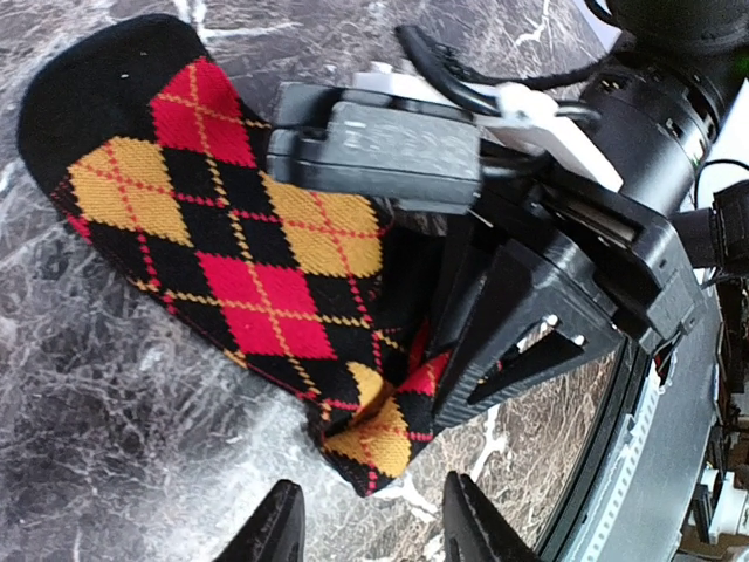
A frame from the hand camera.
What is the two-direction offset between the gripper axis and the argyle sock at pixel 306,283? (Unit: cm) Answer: left by 2.4 centimeters and up by 2.9 centimeters
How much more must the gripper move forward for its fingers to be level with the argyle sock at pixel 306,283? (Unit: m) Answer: about 0.067 meters
